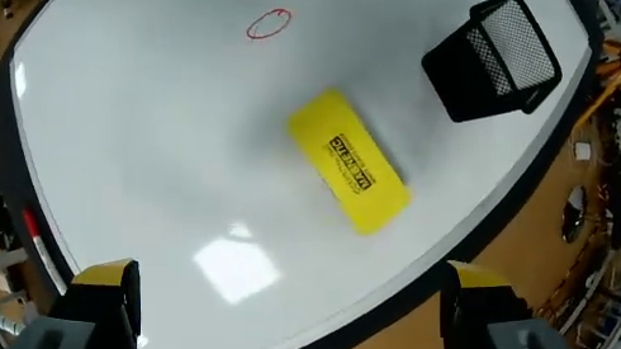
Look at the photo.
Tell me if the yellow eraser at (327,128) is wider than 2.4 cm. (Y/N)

Y

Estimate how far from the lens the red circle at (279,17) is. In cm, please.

22.9 cm

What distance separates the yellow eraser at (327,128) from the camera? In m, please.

0.200 m

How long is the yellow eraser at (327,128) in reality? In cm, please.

11.0 cm

